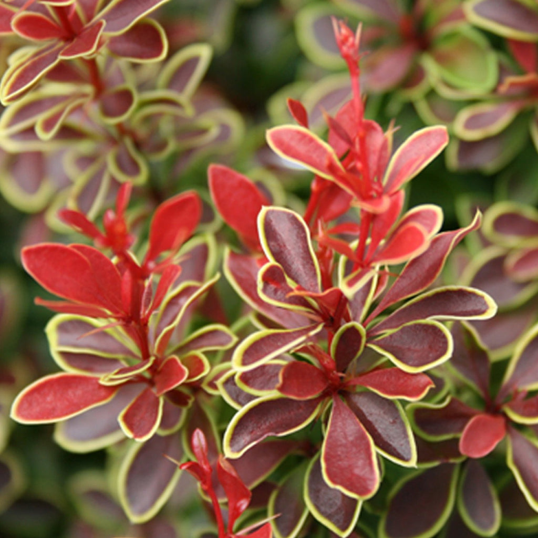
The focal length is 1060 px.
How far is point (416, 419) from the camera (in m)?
0.206
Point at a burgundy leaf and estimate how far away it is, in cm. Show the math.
Pixel: (441, 308)
Edge pixels: (368, 332), (491, 299)
Apparent span = √((491 - 368)² + (332 - 299)²) = 127 px
True span ≈ 2.3 cm
Distance = focal length · true span / apparent span = 1060 · 2.3 / 127 = 19.2 cm
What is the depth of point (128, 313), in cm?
19.0
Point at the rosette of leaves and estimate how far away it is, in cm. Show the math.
Pixel: (127, 342)
Edge pixels: (127, 186), (130, 517)
Apparent span = √((130 - 127)² + (517 - 186)²) = 331 px
True span ≈ 6.3 cm
Distance = focal length · true span / apparent span = 1060 · 6.3 / 331 = 20.2 cm
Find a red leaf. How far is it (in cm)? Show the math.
Pixel: (424, 267)
Edge pixels: (365, 321), (478, 214)
Apparent span = √((478 - 365)² + (321 - 214)²) = 156 px
True span ≈ 2.8 cm
Distance = focal length · true span / apparent span = 1060 · 2.8 / 156 = 19.0 cm
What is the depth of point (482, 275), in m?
0.247
